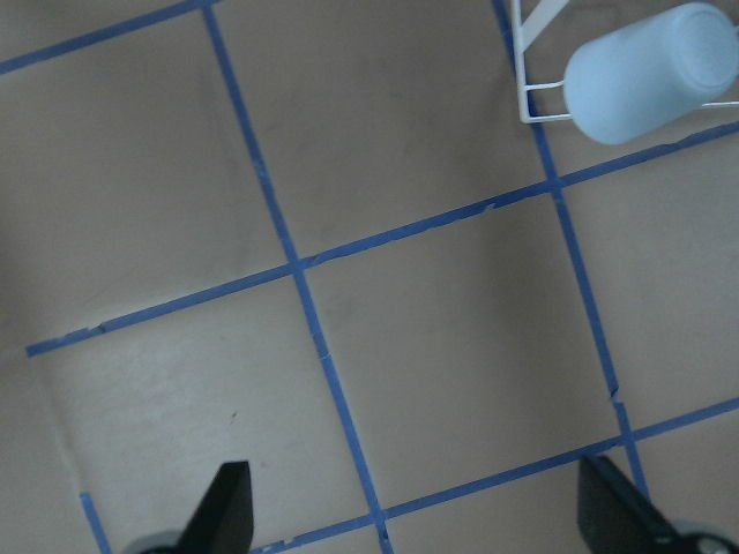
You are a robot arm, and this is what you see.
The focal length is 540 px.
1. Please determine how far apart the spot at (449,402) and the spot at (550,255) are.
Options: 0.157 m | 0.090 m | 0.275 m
0.157 m
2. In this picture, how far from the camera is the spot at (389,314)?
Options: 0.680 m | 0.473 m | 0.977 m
0.473 m
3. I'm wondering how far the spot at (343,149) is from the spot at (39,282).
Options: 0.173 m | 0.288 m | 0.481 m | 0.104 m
0.288 m
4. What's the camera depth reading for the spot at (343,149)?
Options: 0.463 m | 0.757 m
0.463 m
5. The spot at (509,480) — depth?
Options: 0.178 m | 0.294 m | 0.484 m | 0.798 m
0.484 m
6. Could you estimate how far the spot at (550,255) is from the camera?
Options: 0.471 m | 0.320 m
0.471 m
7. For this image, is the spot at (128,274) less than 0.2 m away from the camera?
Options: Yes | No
No
